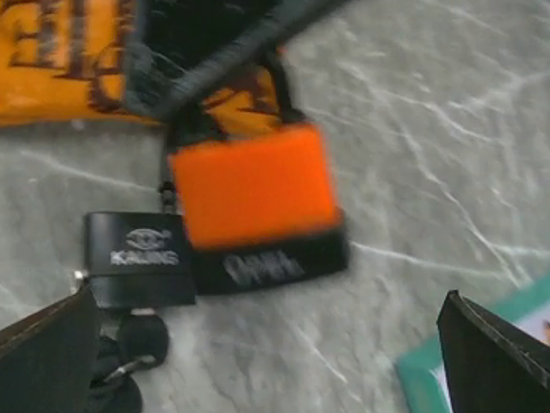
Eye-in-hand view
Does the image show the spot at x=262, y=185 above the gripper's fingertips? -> Yes.
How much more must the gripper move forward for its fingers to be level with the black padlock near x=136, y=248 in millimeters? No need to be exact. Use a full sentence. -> The approach depth from the fingertips to the black padlock near x=136, y=248 is about 105 mm.
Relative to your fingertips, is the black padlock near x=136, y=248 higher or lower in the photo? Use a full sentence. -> The black padlock near x=136, y=248 is higher in the photo.
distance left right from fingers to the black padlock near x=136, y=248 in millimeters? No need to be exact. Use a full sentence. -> Centering the tool tip on the black padlock near x=136, y=248 calls for a sideways translation of 69 mm to the left.
